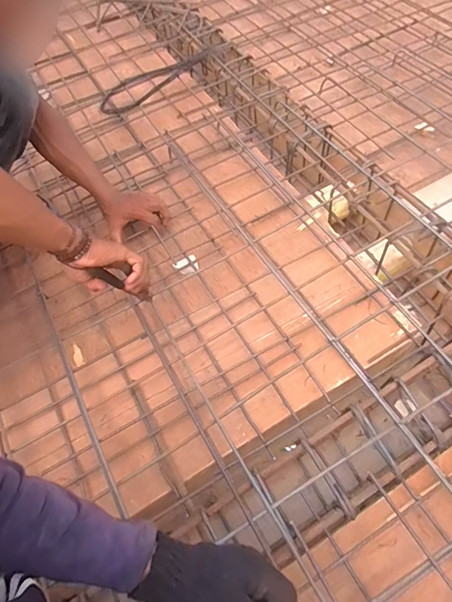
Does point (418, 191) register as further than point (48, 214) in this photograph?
Yes

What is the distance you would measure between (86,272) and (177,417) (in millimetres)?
308

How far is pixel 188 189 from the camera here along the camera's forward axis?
1.041 meters

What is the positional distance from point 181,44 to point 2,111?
1.008 metres

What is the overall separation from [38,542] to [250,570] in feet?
0.598

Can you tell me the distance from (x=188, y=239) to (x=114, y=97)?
636 millimetres

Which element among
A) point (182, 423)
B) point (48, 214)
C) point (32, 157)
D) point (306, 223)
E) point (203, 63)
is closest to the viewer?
point (48, 214)

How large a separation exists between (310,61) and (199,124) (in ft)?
1.695

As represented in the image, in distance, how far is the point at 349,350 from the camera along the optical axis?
2.603 ft

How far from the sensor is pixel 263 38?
4.904 feet

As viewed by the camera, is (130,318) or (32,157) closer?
(130,318)

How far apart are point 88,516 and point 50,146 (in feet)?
2.630

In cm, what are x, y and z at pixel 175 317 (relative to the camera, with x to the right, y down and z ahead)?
(-10.9, 3.6, 87.1)

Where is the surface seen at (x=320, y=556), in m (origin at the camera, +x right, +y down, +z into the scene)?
(0.150, 0.405, 0.637)

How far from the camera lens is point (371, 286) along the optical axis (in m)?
0.865

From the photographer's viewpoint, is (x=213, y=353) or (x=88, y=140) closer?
(x=213, y=353)

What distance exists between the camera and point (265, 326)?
2.718 feet

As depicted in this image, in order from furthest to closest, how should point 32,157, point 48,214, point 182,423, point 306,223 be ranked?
point 32,157 > point 306,223 > point 182,423 > point 48,214

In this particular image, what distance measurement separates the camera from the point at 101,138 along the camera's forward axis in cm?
116.7

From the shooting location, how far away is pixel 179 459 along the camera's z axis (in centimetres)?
71.5

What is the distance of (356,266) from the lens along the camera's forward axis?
0.897 metres

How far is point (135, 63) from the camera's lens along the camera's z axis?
1461mm

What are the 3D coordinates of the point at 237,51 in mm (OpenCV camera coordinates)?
(41, -865, 1394)
